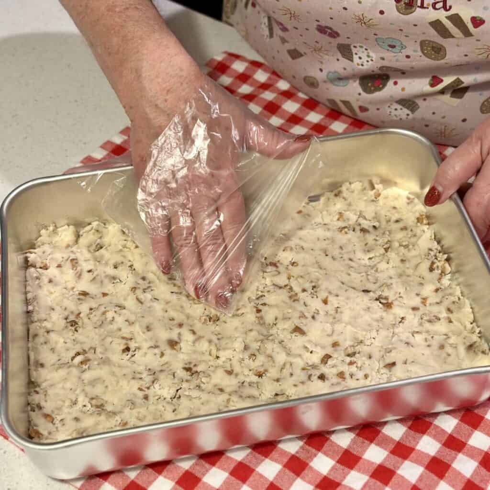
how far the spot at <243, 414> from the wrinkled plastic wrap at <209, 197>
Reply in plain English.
The spot at <243, 414> and the wrinkled plastic wrap at <209, 197> are 7 inches apart.
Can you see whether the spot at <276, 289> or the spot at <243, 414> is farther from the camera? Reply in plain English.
Measured from the camera, the farther of the spot at <276, 289> and the spot at <243, 414> is the spot at <276, 289>.
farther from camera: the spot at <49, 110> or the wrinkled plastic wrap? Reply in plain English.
Checking the spot at <49, 110> against the wrinkled plastic wrap, the farther from the camera turns out to be the spot at <49, 110>.
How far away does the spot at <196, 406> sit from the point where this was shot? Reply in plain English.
Measured from the camera, the spot at <196, 406> is 30 inches away.
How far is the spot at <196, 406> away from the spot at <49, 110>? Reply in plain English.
Measured in 3D, the distance from the spot at <196, 406> to the spot at <49, 110> is 15 inches.
